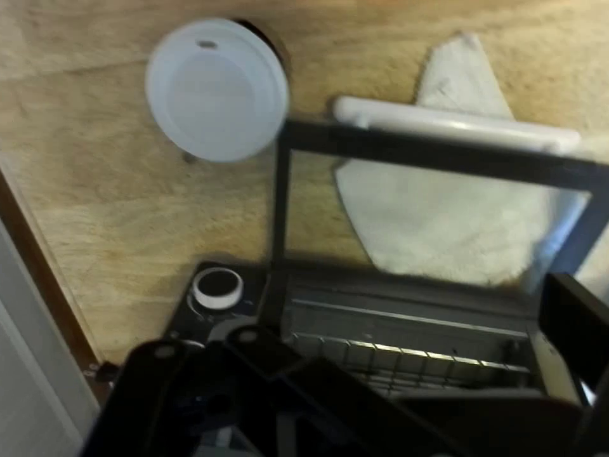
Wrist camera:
Looking through the camera, the pale cloth near (457, 77) is about 38 centimetres away.
Pixel (590, 204) sits 36 centimetres from the camera.
Pixel (260, 47) sits 29 centimetres from the camera.
Measured from the camera, pixel (412, 331) is 45 centimetres away.
